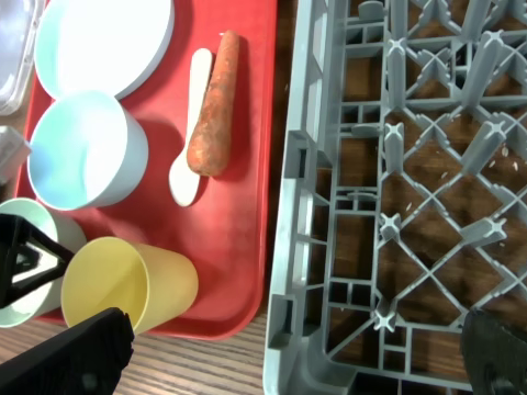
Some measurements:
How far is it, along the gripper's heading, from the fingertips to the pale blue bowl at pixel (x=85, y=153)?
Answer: It's 29.0cm.
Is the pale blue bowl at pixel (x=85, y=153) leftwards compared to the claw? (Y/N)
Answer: Y
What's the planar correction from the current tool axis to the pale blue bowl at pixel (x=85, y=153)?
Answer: The gripper should go 22.6cm left and 4.4cm down.
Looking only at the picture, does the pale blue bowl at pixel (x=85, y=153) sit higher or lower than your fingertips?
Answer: In the picture, the pale blue bowl at pixel (x=85, y=153) appears higher than the fingertips.
